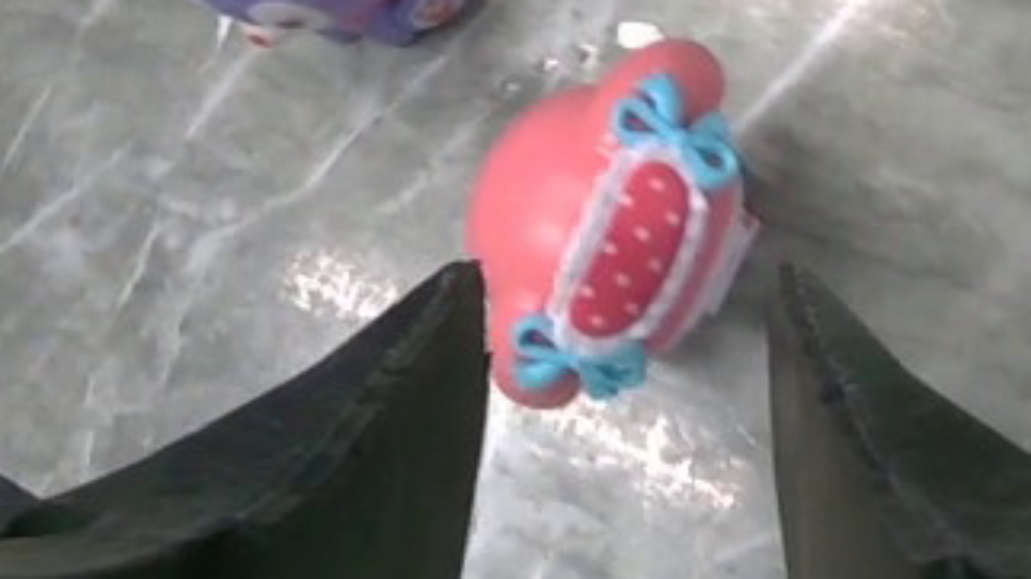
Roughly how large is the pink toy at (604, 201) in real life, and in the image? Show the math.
Physical size ≈ 4.2 cm
Edge pixels: (581, 88), (641, 380)
Size in the image = sqrt((641 - 581)^2 + (380 - 88)^2) = 298 px
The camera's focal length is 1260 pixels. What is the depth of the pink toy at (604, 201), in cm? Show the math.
Distance from the camera = focal length * physical size / size in the image = 1260 * 4.2 / 298 = 17.8 cm
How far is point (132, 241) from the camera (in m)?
0.26
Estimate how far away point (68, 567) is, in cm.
6.1
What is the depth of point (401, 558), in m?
0.10
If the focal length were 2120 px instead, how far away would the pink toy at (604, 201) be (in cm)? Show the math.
Distance from the camera = focal length * physical size / size in the image = 2120 * 4.2 / 298 = 29.9 cm
